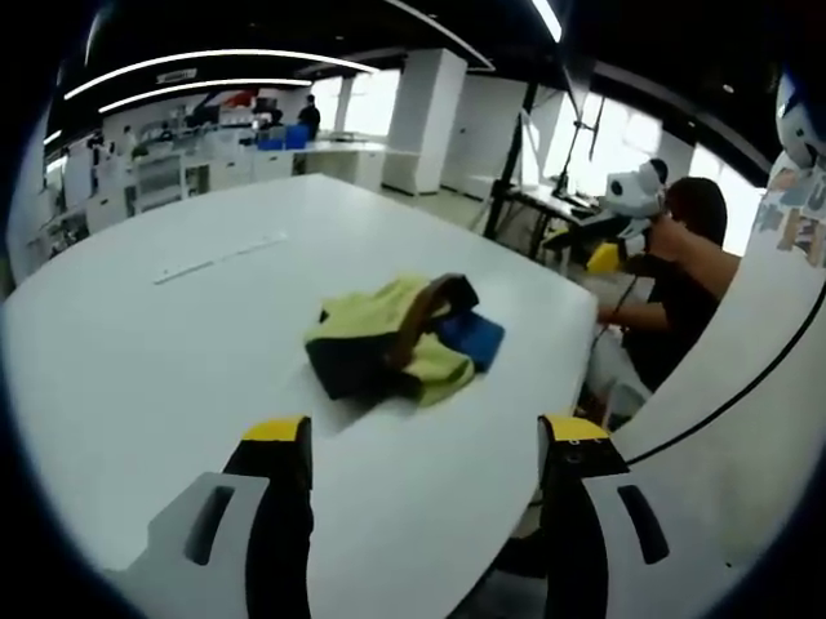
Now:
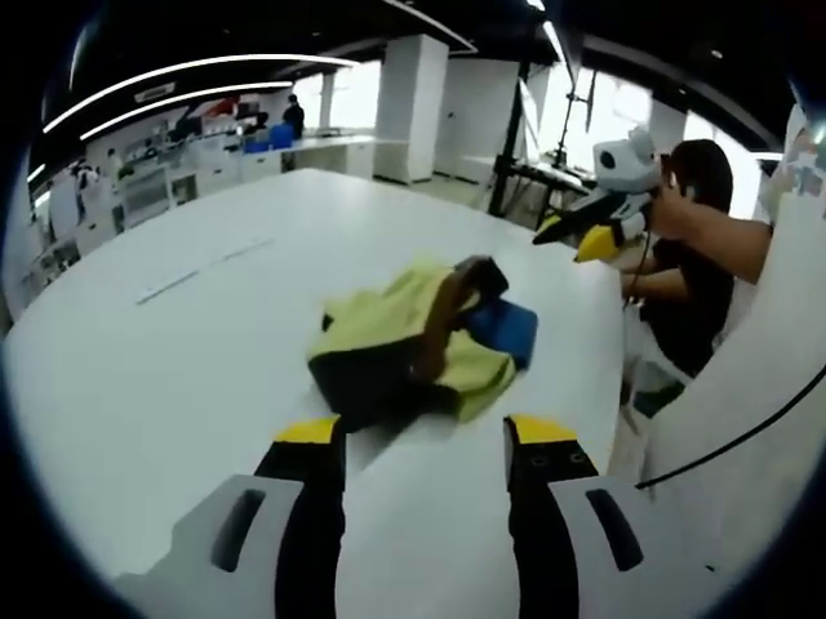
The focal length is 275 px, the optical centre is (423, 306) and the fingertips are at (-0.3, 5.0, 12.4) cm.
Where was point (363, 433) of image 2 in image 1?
[339, 402]
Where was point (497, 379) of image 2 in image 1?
[456, 376]
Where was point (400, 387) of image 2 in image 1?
[375, 371]
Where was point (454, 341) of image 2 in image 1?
[423, 340]
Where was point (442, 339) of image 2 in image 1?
[413, 337]
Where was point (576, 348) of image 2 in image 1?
[536, 361]
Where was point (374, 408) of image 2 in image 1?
[357, 386]
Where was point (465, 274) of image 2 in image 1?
[438, 287]
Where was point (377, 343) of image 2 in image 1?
[362, 335]
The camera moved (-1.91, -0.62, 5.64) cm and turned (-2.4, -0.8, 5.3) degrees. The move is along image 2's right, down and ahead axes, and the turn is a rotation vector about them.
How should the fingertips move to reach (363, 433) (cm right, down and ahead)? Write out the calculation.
Same point in image 1: (339, 402)
Lens distortion: too large to triangulate
Estimated depth ≈ 19.0 cm
Right of the camera ≈ -4.6 cm
Down from the camera ≈ 9.8 cm
From the fingertips = (right, down, depth) - fingertips = (-4.6, 9.8, 19.0) - (-0.3, 5.0, 12.4) = (-4.3, 4.8, 6.6) cm
Would closing now pinch that exact spot? no
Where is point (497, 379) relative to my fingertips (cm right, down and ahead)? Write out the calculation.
Same point in image 1: (456, 376)
Lens distortion: small
With the camera's turn undone = (456, 376) rotated by (2.4, 0.8, -5.3) degrees = (465, 361)
Disparity in x = 465 - 497 = -32 px
Pixels from centre = 465 - 423 = 42 px
Depth = (focal length · move right - pixels from centre · move ahead) / disparity = (275 · (-1.91) - 42 · 5.64) / (-32) = (-525.25 - 236.88) / (-32) = -762.13 / (-32) = 23.8 cm
Right of the camera ≈ 6.7 cm
Down from the camera ≈ 6.7 cm
From the fingertips = (right, down, depth) - fingertips = (6.7, 6.7, 23.8) - (-0.3, 5.0, 12.4) = (7.0, 1.7, 11.4) cm
Would closing now pinch that exact spot? no
